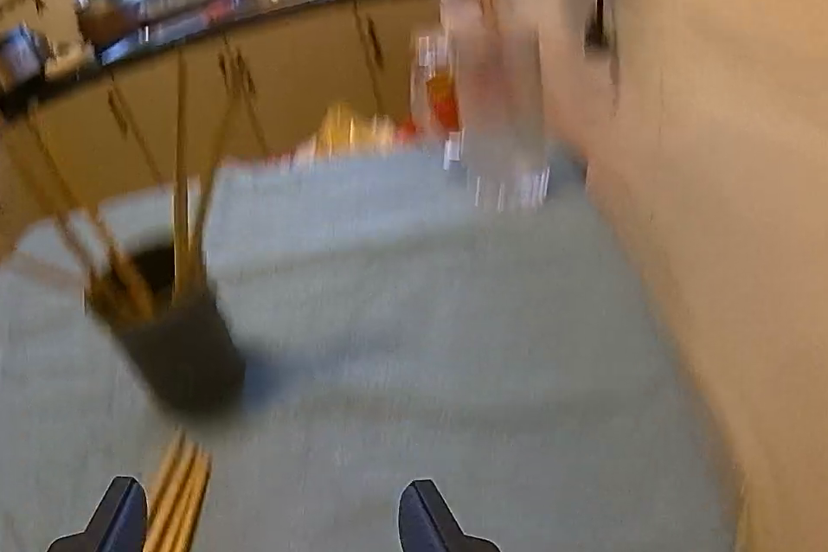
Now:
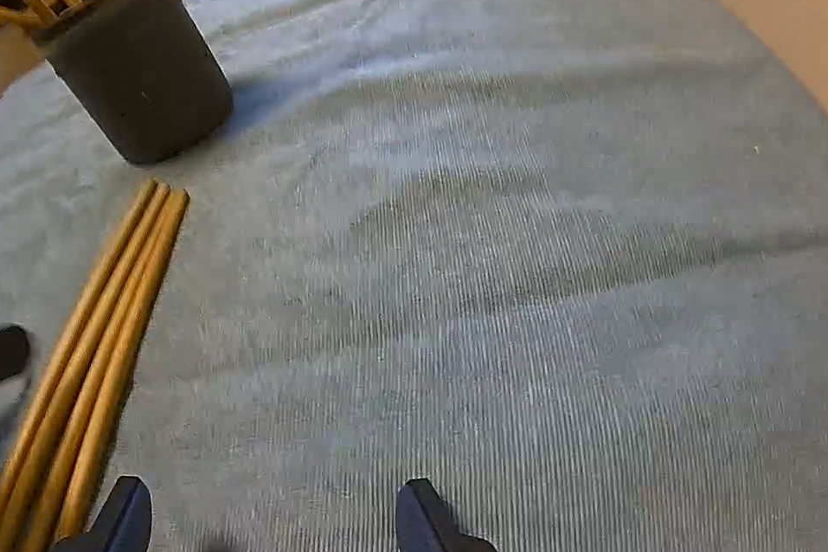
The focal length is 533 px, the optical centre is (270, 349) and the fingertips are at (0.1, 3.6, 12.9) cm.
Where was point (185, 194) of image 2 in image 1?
[208, 461]
